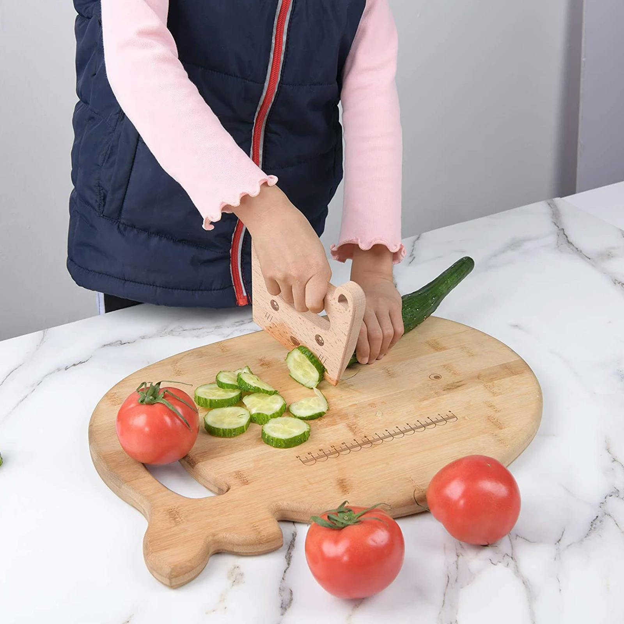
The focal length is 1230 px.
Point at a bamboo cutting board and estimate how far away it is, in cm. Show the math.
Location: (341, 448)
Edge pixels: (123, 498), (535, 379)
Apparent span = sqrt((535 - 123)**2 + (498 - 379)**2) = 429 px
Real span ~ 37.1 cm
Distance from the camera = focal length * real span / apparent span = 1230 * 37.1 / 429 = 106.4 cm
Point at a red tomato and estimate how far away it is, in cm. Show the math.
Location: (355, 553)
Edge pixels: (308, 563), (403, 541)
Apparent span = sqrt((403 - 308)**2 + (563 - 541)**2) = 98 px
Real span ~ 7.1 cm
Distance from the camera = focal length * real span / apparent span = 1230 * 7.1 / 98 = 89.1 cm
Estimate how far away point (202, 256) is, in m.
1.287
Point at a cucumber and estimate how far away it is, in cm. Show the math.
Location: (430, 296)
Edge pixels: (348, 366), (472, 258)
Apparent span = sqrt((472 - 348)**2 + (366 - 258)**2) = 164 px
Real span ~ 16.8 cm
Distance from the camera = focal length * real span / apparent span = 1230 * 16.8 / 164 = 126.0 cm
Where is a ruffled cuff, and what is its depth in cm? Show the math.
Location: (235, 201)
Edge pixels: (202, 225), (275, 176)
Apparent span = sqrt((275 - 202)**2 + (225 - 176)**2) = 88 px
Real span ~ 7.7 cm
Distance from the camera = focal length * real span / apparent span = 1230 * 7.7 / 88 = 107.6 cm
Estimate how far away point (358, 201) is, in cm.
125.9
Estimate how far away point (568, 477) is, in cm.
103.5
